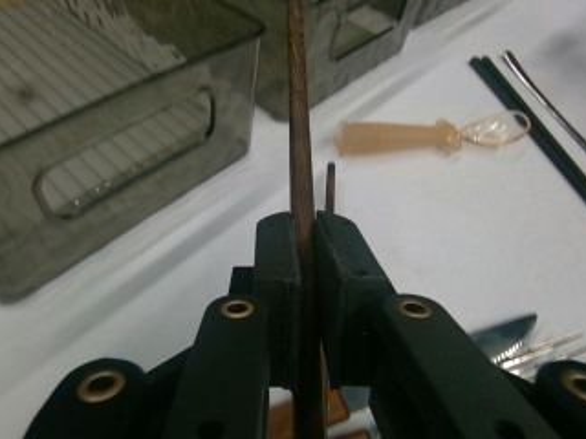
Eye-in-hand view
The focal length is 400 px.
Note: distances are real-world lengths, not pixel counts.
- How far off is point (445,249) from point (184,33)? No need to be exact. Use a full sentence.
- Point (184,33) and point (445,249) sit about 0.19m from each other.
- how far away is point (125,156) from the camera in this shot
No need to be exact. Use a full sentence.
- The distance between the lens and point (125,156) is 0.22m.
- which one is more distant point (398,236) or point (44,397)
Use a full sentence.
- Comparing how far point (398,236) and point (44,397) are from the camera, the farther is point (398,236).
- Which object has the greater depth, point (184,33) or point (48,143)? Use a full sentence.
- Between point (184,33) and point (48,143), the object deeper in the scene is point (184,33).
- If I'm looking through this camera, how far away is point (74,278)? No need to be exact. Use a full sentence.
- Seen from the camera, point (74,278) lies at a depth of 0.17m.
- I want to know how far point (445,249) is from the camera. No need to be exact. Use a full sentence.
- Point (445,249) appears at a camera distance of 0.22m.
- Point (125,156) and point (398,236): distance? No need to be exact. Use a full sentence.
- Measured point to point, point (125,156) and point (398,236) are 0.16m apart.
